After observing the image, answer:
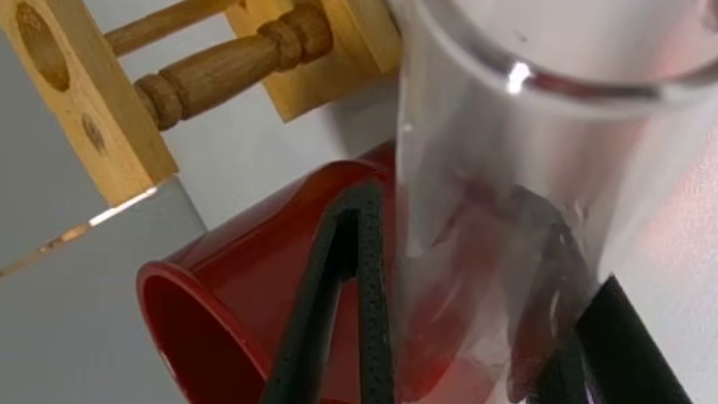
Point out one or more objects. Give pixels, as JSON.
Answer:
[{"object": "tube", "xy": [564, 81]}]

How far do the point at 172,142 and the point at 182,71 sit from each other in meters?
0.20

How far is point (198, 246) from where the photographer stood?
21.7cm

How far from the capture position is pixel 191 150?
1.282 ft

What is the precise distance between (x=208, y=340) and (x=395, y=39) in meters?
0.11

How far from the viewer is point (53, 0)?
0.606ft

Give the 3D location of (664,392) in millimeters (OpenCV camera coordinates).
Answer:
(33, 21, 87)

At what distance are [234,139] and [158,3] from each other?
0.206 feet

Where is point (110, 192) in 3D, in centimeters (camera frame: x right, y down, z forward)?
(-6.4, -0.2, 21.2)

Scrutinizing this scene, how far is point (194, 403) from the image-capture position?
0.836 ft

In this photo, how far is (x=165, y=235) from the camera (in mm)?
415

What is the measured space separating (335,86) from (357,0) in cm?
3.0

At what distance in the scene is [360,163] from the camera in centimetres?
25.9

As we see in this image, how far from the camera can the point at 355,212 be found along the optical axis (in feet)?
0.41

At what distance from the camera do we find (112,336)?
0.40m
